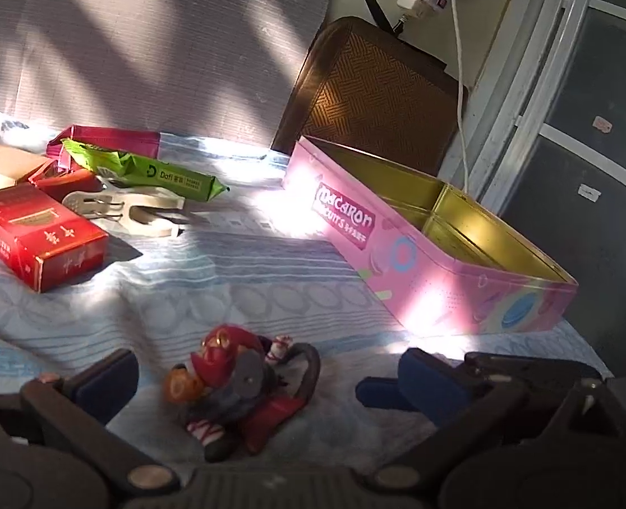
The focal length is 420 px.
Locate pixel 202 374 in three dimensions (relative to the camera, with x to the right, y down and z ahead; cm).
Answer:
(-4.5, 5.0, 16.4)

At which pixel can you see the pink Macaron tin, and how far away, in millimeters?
[421, 274], 327 millimeters

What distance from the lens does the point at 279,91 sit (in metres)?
0.536

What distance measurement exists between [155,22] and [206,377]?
420mm

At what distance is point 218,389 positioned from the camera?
0.532 ft

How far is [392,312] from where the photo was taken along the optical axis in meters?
0.349

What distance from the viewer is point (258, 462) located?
0.550ft

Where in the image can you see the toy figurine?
(242, 391)

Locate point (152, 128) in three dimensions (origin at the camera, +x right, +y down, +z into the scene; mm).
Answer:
(-197, -158, 478)

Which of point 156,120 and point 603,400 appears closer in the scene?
point 603,400

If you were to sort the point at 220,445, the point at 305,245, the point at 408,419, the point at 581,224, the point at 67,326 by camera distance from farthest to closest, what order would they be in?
the point at 581,224 → the point at 305,245 → the point at 408,419 → the point at 67,326 → the point at 220,445

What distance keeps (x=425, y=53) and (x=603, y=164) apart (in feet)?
1.154

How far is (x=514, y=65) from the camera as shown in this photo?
695 mm

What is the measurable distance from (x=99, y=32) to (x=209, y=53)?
140 mm

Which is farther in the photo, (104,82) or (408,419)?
(104,82)

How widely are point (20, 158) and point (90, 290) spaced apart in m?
0.157

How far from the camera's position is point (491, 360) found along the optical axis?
0.713 ft

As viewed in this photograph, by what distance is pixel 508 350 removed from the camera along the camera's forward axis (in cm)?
37.5

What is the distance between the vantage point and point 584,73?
57.2cm
